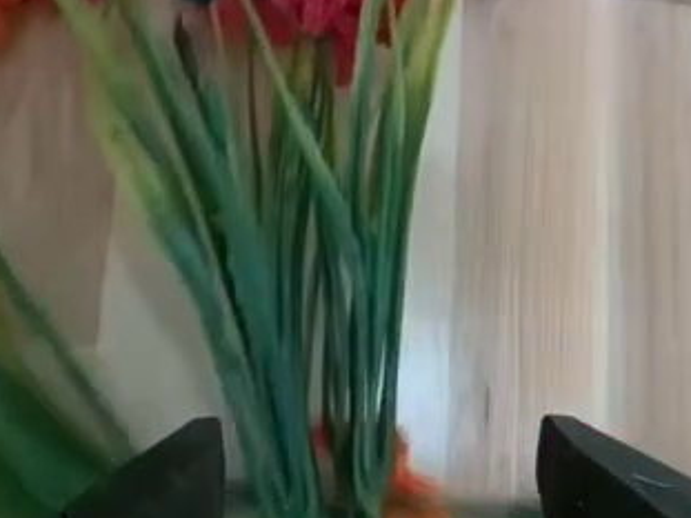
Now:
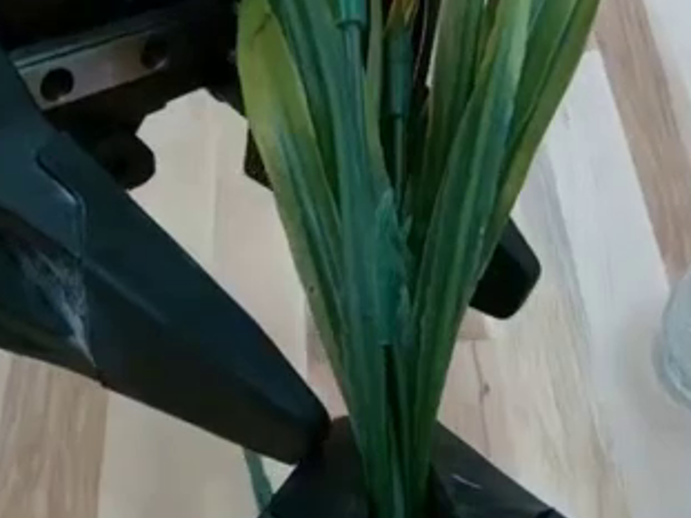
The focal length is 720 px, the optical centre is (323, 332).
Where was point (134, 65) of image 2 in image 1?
moved
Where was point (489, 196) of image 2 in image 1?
moved
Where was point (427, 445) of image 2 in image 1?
on the gripper
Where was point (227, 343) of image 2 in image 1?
moved
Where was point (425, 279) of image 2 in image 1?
moved
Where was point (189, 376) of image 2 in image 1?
moved
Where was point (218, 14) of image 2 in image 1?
moved
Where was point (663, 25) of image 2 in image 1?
out of view
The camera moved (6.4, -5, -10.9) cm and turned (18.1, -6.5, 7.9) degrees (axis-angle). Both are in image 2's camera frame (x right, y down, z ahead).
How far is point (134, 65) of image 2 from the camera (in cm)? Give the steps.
Match in image 1: it moved, so can't triangulate
Depth: about 14.2 cm
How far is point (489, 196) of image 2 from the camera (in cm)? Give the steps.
Match in image 1: it moved, so can't triangulate
Depth: about 9.4 cm
